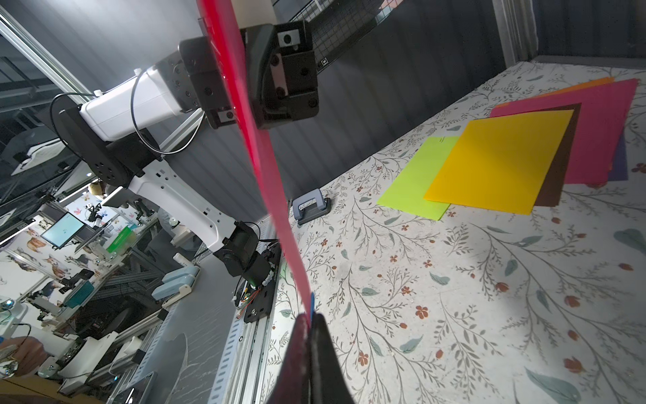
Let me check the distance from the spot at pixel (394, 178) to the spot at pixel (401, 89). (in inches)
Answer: About 11 inches.
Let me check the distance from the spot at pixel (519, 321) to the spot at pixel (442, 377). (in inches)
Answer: About 4 inches.
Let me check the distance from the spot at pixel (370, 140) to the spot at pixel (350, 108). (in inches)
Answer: About 4 inches.
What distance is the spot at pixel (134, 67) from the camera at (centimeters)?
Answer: It's about 61 centimeters away.
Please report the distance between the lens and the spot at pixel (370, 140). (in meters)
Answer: Depth: 0.71 meters.
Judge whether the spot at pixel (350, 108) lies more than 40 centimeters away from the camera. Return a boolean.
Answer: True
